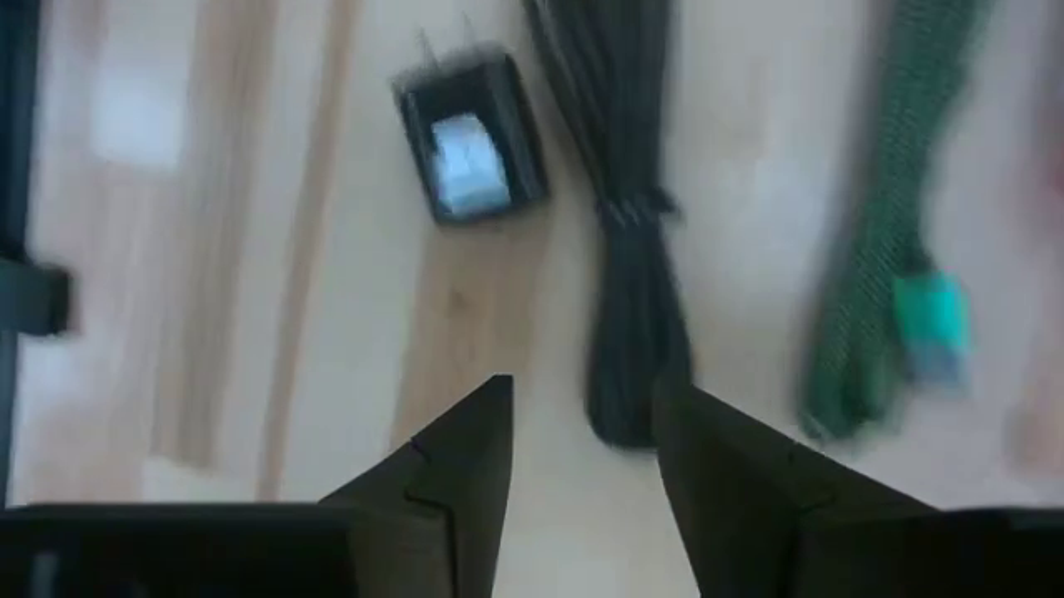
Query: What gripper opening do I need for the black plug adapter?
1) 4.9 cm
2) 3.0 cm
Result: 2
